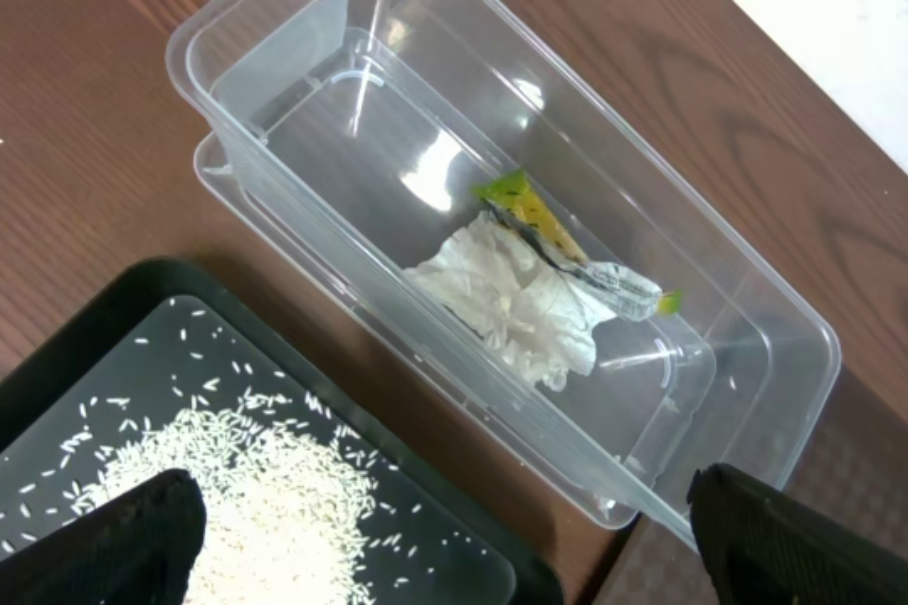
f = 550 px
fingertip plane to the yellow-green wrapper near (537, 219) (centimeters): 23.5
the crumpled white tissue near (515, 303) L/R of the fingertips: right
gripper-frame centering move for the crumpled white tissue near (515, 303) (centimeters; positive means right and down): 4.0, 5.8
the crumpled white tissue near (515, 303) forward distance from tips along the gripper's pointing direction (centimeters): 19.5
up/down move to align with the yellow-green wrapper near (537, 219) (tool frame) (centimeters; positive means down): 2.3
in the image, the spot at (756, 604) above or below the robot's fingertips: below
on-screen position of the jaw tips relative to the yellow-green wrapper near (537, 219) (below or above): below
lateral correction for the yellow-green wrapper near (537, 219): right
